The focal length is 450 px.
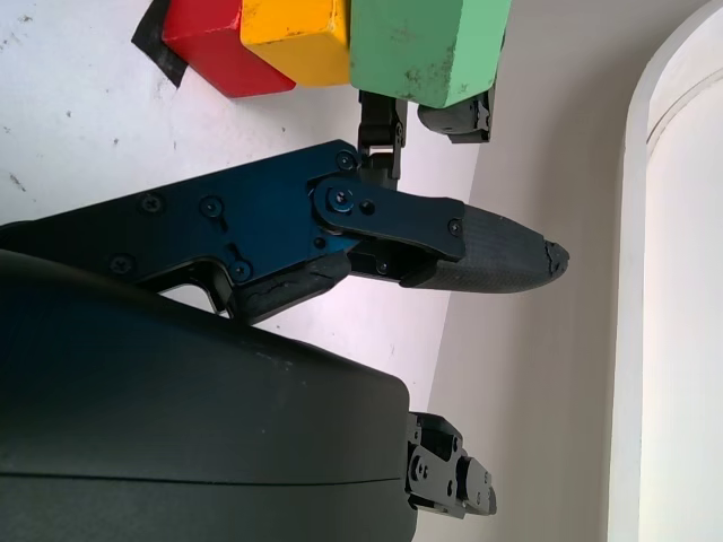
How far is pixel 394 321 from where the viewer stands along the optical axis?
550 mm

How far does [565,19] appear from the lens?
1.131m

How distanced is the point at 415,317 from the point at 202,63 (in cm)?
45.5

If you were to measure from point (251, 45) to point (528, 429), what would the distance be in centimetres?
82.9

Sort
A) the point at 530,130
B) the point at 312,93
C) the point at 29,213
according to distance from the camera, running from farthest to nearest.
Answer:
the point at 530,130 > the point at 312,93 > the point at 29,213

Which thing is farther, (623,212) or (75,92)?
(623,212)

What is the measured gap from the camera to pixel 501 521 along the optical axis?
0.793 meters

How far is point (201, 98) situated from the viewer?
240mm

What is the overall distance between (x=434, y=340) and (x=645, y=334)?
0.441m

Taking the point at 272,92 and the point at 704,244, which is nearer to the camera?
the point at 272,92

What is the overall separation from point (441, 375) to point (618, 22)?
0.969 meters

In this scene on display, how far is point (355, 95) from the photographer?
40.0cm

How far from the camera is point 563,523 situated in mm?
759

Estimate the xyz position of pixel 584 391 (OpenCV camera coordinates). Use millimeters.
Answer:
(399, 223, 825)

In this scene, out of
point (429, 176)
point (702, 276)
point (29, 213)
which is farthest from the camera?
point (702, 276)

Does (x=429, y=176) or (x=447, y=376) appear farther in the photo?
(x=447, y=376)

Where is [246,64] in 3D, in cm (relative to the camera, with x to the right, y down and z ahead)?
(-6.2, -10.4, 22.1)

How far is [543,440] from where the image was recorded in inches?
32.14

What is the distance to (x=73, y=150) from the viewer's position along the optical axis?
18.1 cm

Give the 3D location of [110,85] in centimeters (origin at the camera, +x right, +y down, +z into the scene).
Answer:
(-11.4, -8.2, 19.2)

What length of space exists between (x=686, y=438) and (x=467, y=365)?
0.393 m

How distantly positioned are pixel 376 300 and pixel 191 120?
0.987ft

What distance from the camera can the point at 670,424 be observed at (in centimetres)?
78.1
